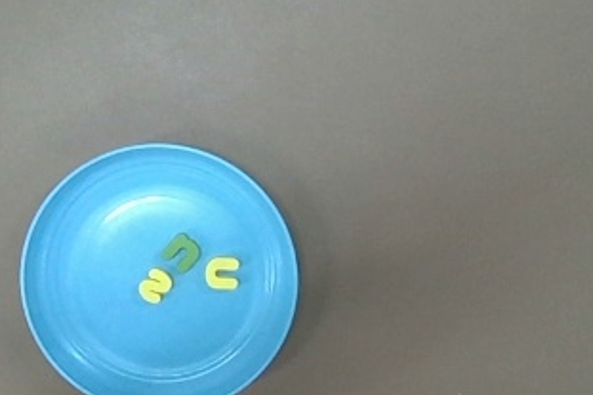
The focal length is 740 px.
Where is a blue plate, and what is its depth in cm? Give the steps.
Position in the image: (159, 260)
Edges: (37, 340), (281, 218)
Size in the image = √((281 - 37)² + (340 - 218)²) = 273 px
Real size ≈ 19.5 cm
Depth = focal length × real size / size in the image = 740 × 19.5 / 273 = 52.9 cm
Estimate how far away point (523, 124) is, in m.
0.533
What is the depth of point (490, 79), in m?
0.528
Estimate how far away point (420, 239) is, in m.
0.545
